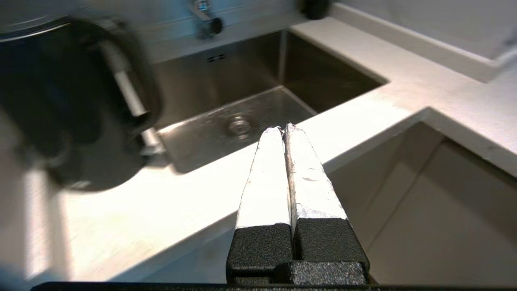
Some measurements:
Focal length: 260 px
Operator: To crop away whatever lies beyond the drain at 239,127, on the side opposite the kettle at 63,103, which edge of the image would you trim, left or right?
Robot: Right
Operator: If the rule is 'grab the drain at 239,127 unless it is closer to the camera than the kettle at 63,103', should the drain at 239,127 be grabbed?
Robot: Yes
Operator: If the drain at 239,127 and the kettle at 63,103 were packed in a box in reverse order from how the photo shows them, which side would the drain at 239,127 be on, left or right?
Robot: Left
